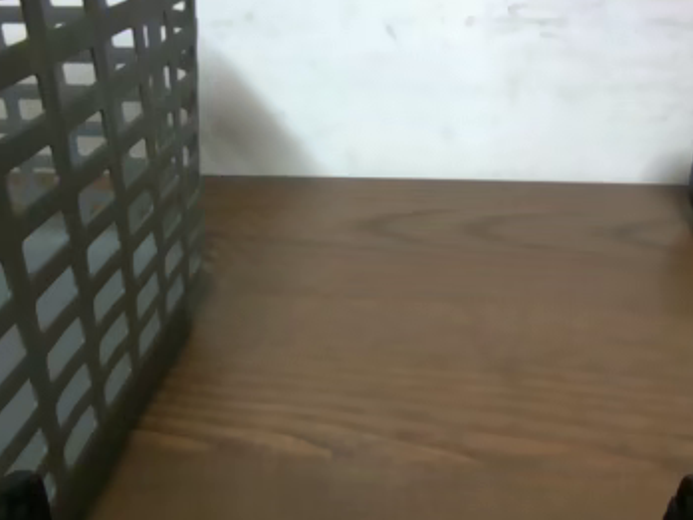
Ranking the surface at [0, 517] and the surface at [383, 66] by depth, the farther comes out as the surface at [383, 66].
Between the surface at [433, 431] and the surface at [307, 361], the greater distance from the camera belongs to the surface at [307, 361].
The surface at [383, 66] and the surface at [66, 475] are 435mm apart.
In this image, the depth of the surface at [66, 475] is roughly 262mm.
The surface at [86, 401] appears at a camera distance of 269mm.
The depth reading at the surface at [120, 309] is 289mm.
